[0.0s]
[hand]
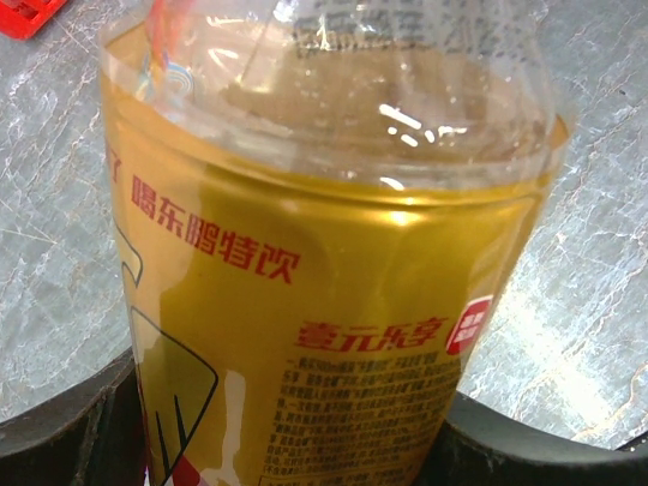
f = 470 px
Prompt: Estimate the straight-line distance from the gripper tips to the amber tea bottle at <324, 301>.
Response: Close to 91 millimeters.

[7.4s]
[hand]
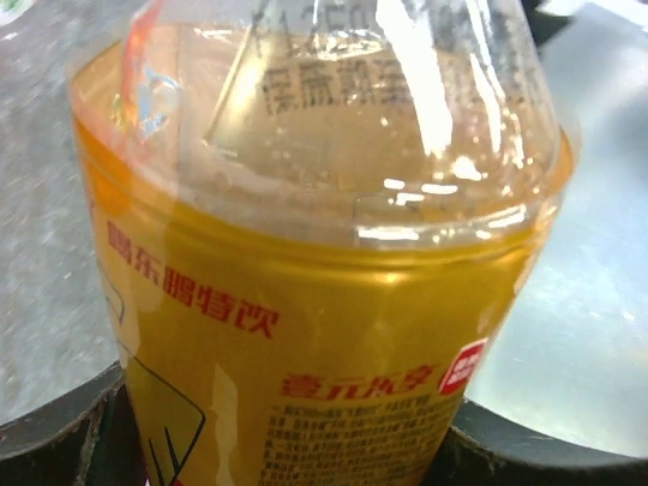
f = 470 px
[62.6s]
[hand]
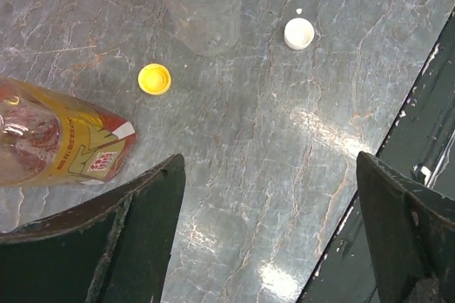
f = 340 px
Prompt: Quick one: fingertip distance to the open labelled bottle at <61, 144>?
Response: Something like 134 millimeters.

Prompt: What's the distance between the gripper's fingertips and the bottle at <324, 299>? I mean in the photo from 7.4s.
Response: 93 millimeters away.

